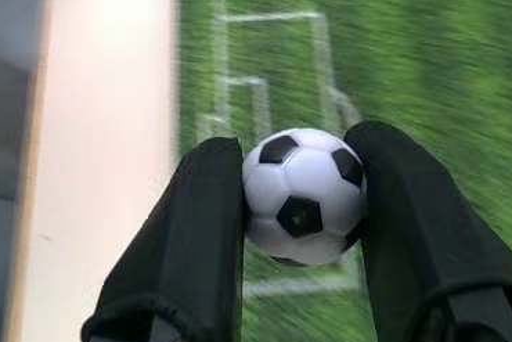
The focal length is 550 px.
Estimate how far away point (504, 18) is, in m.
0.169
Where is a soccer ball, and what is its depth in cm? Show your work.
Pixel: (303, 176)
Edges: (304, 129), (304, 263)
Span in pixels = 263 - 129 = 134 px
True span ≈ 2.1 cm
Distance from the camera = focal length × true span / span in pixels = 550 × 2.1 / 134 = 8.6 cm
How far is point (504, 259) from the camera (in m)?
0.063
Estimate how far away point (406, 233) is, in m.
0.069
